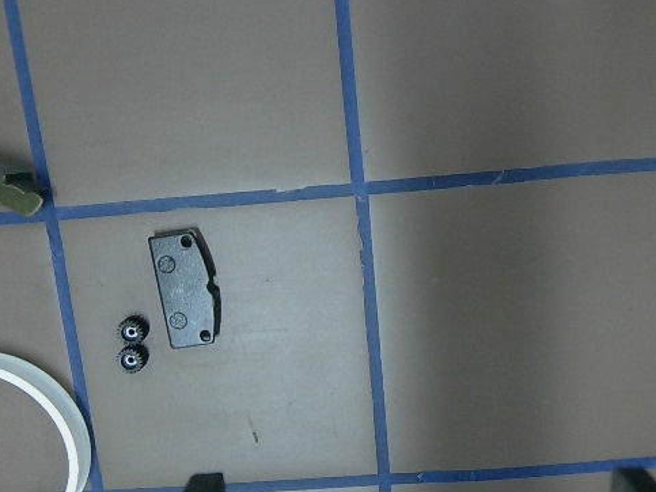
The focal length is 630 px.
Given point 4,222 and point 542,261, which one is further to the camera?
point 4,222

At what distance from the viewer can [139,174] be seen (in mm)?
487

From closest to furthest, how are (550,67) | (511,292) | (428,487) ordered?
(550,67) < (511,292) < (428,487)

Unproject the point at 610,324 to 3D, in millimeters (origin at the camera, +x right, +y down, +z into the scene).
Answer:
(218, 60, 474)

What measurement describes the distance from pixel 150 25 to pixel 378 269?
0.244 metres

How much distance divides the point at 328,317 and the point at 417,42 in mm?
216

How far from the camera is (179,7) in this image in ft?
1.513

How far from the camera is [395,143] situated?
46.4cm

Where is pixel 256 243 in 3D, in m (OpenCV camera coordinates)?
(-0.055, -0.001, 0.488)

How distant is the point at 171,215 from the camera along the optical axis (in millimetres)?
490

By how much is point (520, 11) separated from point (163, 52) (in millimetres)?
258

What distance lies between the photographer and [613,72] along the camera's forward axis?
441 mm

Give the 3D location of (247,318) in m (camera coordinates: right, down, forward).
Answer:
(-0.063, 0.057, 0.500)

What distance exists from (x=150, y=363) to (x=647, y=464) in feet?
1.342

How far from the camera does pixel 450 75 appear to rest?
17.80 inches

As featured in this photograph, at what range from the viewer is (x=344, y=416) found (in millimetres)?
507

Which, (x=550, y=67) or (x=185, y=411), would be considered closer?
(x=550, y=67)

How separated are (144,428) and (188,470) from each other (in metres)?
0.050

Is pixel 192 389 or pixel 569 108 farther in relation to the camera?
pixel 192 389

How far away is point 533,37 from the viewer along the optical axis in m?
0.442

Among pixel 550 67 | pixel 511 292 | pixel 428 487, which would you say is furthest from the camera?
pixel 428 487

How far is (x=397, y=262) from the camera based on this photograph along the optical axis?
480 mm

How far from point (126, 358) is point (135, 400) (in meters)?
0.041
